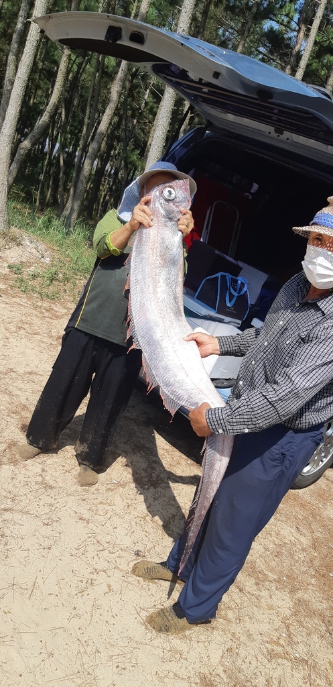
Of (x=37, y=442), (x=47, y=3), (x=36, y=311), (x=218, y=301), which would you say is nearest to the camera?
(x=37, y=442)

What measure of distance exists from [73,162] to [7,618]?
21706 mm

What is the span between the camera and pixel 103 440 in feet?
10.9

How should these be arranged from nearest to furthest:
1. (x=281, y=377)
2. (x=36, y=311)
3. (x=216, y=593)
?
1. (x=281, y=377)
2. (x=216, y=593)
3. (x=36, y=311)

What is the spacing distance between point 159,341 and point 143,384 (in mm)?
2443

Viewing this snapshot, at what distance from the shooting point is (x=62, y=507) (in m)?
3.07

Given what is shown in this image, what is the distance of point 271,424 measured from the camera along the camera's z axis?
82.4 inches

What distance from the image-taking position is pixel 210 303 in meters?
4.33

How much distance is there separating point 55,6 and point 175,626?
17.4m

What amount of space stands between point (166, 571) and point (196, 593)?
37 centimetres

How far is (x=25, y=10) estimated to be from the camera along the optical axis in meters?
10.9

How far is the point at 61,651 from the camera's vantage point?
223 centimetres

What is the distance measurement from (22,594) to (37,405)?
1165mm

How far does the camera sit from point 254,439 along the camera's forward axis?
229cm

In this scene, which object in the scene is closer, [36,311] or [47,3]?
[36,311]

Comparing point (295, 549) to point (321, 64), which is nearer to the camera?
point (295, 549)

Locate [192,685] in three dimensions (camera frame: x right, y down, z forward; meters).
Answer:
(0.12, 1.54, 2.34)

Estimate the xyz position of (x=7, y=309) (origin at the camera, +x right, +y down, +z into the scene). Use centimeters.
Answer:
(-173, -37, 559)

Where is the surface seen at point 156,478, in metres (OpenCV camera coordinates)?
(-0.07, 0.98, 3.76)

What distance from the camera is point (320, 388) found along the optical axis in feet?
6.73

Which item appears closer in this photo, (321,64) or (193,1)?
(193,1)

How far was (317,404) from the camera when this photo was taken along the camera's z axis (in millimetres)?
2162

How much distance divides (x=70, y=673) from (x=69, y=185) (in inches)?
834
